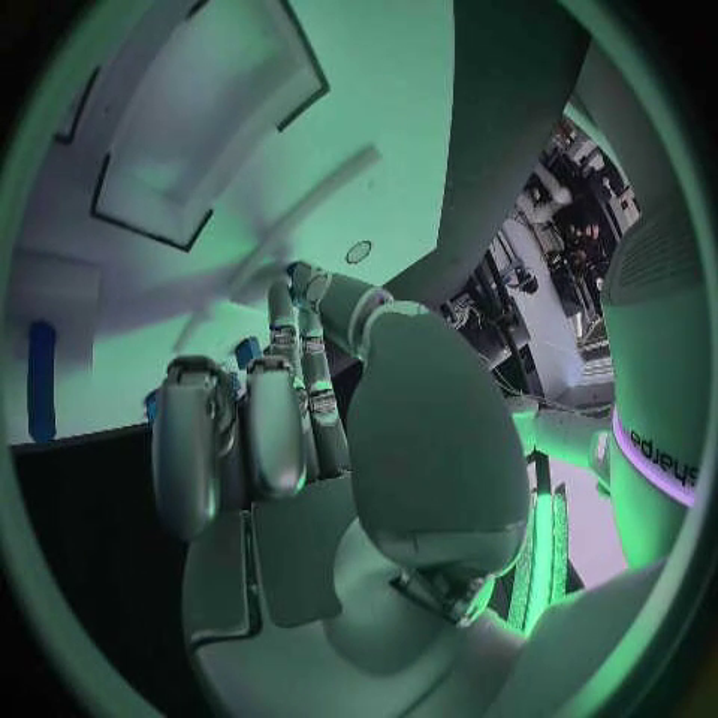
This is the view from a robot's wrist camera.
How far into the scene is the spot at pixel column 310, row 241, counting from the camera?
Answer: 4.5 inches
What depth does the camera see the spot at pixel column 439, row 186 at?
Answer: 5.0 inches
How do the spot at pixel column 374, row 268 and the spot at pixel column 183, row 341 compare, which is closer to the camera?
Answer: The spot at pixel column 183, row 341
Would you say the spot at pixel column 287, row 207 is behind the spot at pixel column 421, row 211, depth-wise, from the camera's view?
Answer: No
